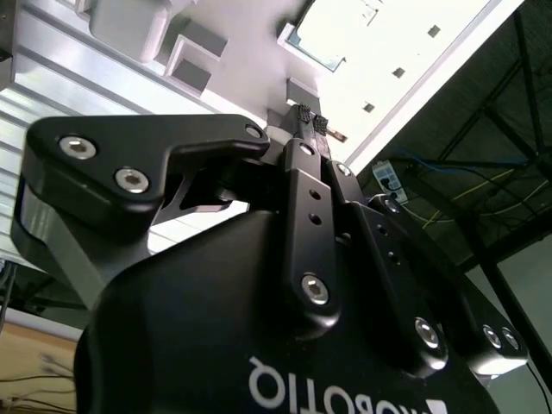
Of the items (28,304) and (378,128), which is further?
(28,304)

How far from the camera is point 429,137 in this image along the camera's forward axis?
1253 mm

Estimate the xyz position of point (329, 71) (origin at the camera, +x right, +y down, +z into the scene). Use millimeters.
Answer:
(47, -113, 287)

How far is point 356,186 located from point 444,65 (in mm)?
234

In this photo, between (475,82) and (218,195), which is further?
(475,82)

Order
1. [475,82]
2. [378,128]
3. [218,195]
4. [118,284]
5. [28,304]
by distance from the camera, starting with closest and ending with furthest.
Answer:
[118,284], [218,195], [378,128], [475,82], [28,304]

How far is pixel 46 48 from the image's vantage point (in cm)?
29.7

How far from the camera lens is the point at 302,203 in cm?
9.4

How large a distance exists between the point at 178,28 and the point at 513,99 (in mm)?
1272

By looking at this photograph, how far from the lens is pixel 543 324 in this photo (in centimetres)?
113.2

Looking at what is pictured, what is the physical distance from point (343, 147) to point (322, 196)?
26.6 cm

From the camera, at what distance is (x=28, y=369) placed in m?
1.006

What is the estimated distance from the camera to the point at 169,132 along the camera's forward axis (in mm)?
93

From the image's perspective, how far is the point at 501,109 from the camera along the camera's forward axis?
1.180 metres

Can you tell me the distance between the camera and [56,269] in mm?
83

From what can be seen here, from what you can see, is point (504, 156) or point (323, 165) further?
point (504, 156)

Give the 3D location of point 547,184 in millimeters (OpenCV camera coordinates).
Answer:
(1143, -91, 1414)

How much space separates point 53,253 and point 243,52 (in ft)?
0.848

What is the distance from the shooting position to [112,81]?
316 millimetres

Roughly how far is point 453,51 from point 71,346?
109.6 cm

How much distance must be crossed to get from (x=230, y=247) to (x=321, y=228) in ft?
0.083

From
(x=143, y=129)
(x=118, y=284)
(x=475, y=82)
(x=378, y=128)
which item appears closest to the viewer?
(x=118, y=284)

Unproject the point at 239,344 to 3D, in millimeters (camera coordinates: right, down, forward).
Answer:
(-6, 25, 62)
